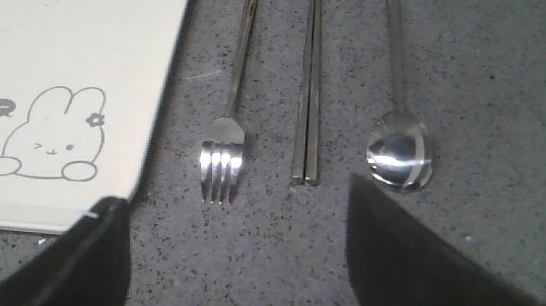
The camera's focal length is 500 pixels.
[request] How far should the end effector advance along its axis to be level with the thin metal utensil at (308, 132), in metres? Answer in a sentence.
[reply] The along-axis distance from the fingertips to the thin metal utensil at (308, 132) works out to 0.175m.
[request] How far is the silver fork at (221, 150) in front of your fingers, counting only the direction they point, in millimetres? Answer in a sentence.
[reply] Depth-wise, along the approach, the silver fork at (221, 150) lies in front of the fingers by 164mm.
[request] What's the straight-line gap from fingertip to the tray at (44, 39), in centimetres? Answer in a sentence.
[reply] The distance separating the tray at (44, 39) from the fingertips is 29.6cm.
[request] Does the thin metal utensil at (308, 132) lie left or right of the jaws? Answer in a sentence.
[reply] With respect to the fingers, the thin metal utensil at (308, 132) is located on the right.
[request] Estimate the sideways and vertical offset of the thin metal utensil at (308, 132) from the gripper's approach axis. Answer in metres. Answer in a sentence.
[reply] The sideways and vertical offset from the gripper's axis to the thin metal utensil at (308, 132) is 0.042m to the right and 0.057m down.
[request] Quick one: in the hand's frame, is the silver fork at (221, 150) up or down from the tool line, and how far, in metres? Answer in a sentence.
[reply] The gripper's vertical error to the silver fork at (221, 150), expressed in its own frame, is 0.064m down.
